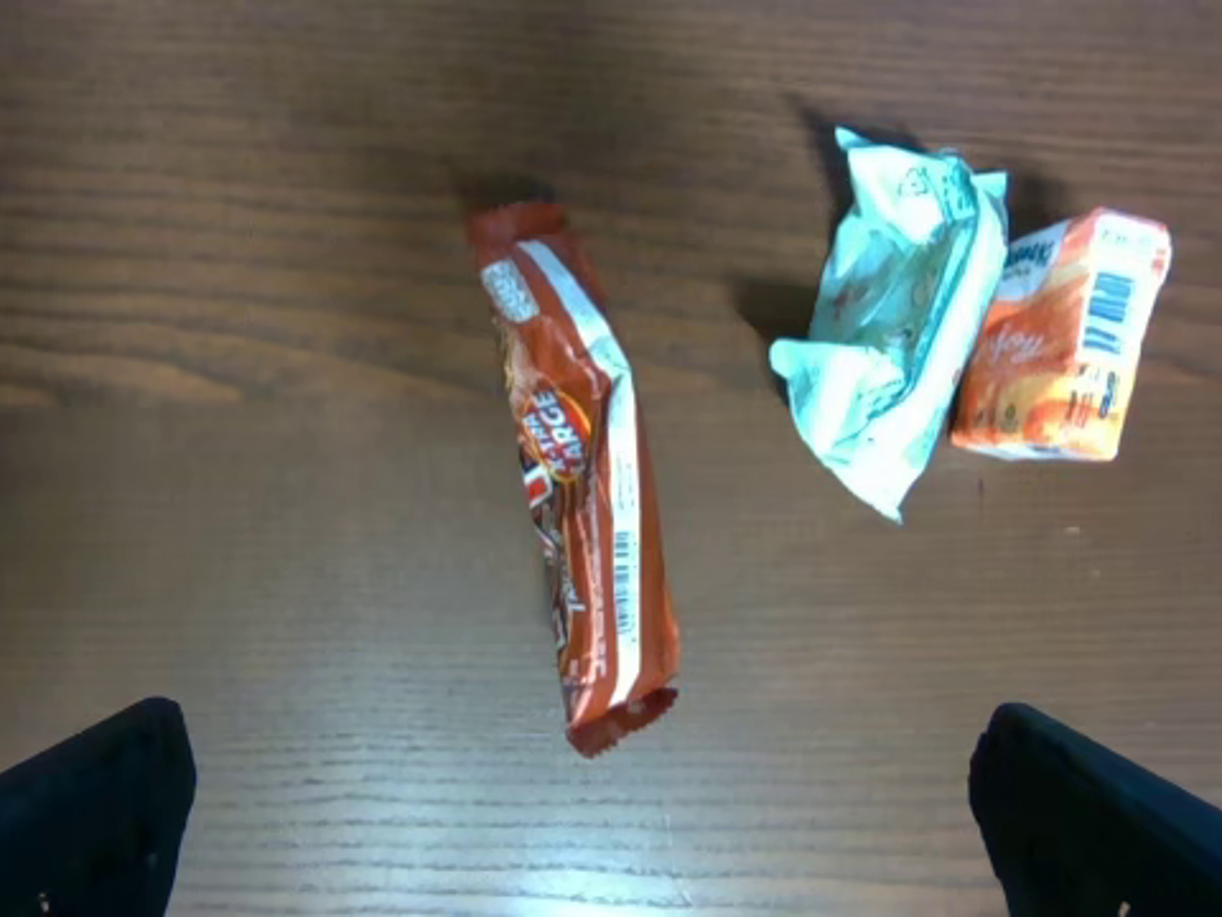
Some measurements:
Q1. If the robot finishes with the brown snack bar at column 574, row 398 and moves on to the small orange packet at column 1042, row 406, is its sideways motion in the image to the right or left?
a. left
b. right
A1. b. right

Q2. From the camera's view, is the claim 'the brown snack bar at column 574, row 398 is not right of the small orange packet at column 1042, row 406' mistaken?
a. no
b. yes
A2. a. no

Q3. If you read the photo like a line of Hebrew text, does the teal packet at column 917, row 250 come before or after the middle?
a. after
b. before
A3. b. before

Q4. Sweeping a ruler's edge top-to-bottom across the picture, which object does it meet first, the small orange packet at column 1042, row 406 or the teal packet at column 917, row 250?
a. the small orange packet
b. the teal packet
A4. b. the teal packet

